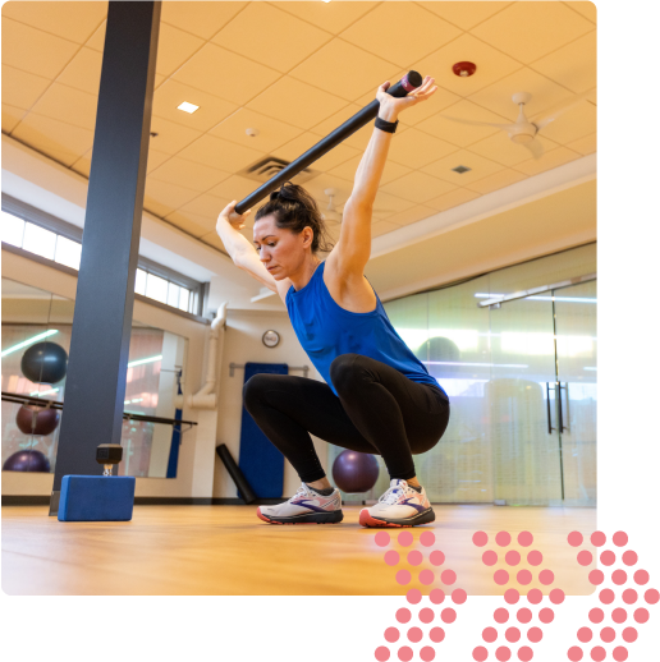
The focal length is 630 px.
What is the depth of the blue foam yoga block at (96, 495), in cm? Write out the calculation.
Endpoints: (59, 498), (134, 499)
Physical size ≈ 22.5 cm
Size in the image = √((134 - 59)² + (499 - 498)²) = 75 px
Distance = focal length × physical size / size in the image = 630 × 22.5 / 75 = 189.0 cm
